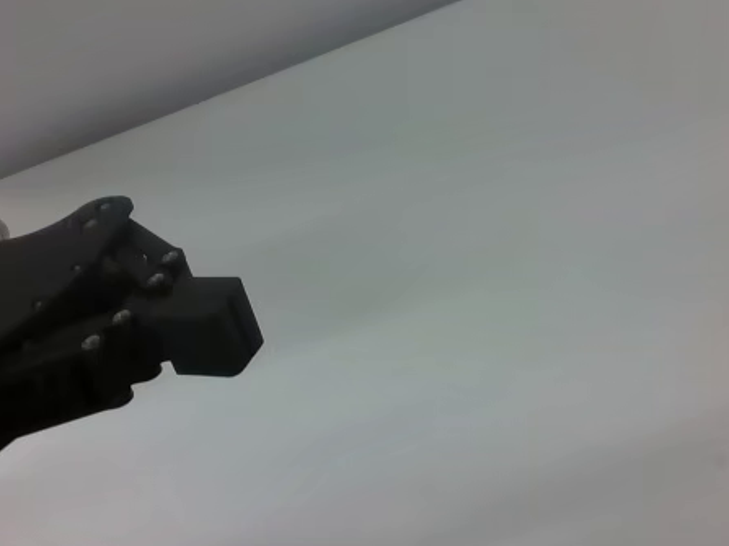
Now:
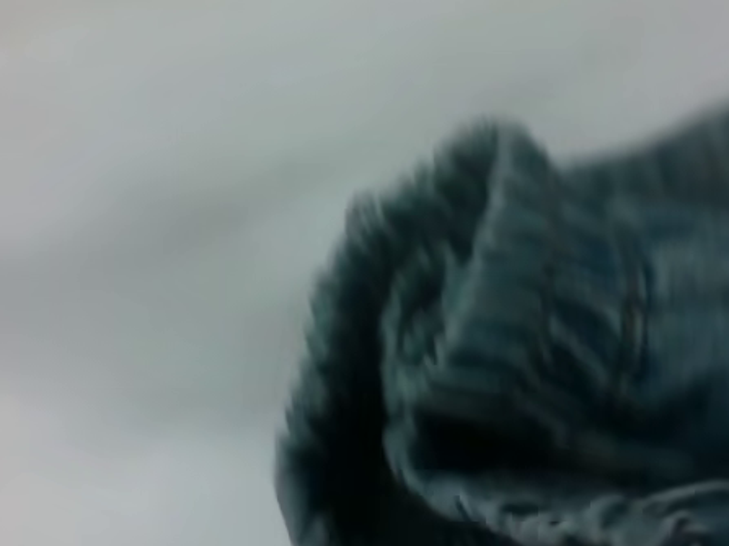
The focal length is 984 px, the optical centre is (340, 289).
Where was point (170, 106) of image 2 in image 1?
[320, 450]
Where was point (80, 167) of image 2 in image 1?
[233, 505]
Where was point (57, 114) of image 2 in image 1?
[214, 449]
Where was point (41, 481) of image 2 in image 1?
out of view
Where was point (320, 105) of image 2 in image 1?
[464, 462]
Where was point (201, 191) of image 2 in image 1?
[347, 542]
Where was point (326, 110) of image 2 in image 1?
[470, 467]
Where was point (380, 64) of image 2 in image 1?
[522, 425]
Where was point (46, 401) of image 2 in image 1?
out of view
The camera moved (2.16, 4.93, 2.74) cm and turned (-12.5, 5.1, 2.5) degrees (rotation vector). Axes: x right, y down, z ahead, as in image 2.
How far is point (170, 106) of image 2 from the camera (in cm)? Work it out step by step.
In image 1: (320, 450)
Lens distortion: small
With the camera's turn undone = (320, 450) rotated by (12.5, -5.1, -2.5) degrees = (235, 237)
Shift in y = 237 - 106 = 131 px
Pixels from centre = 237 - 289 = -52 px
Depth = (focal length * move down - pixels from centre * move ahead) / shift = (984 * 4.93 - (-52) * 2.74) / 131 = (4851.12 - (-142.48)) / 131 = 4993.6 / 131 = 38.1 cm
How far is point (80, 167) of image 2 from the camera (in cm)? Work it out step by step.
In image 1: (233, 505)
Lens distortion: small
With the camera's turn undone = (233, 505) rotated by (12.5, -5.1, -2.5) degrees = (151, 295)
Shift in y = 295 - 167 = 128 px
Pixels from centre = 295 - 289 = 6 px
Depth = (focal length * move down - pixels from centre * move ahead) / shift = (984 * 4.93 - 6 * 2.74) / 128 = (4851.12 - 16.44) / 128 = 4834.68 / 128 = 37.8 cm
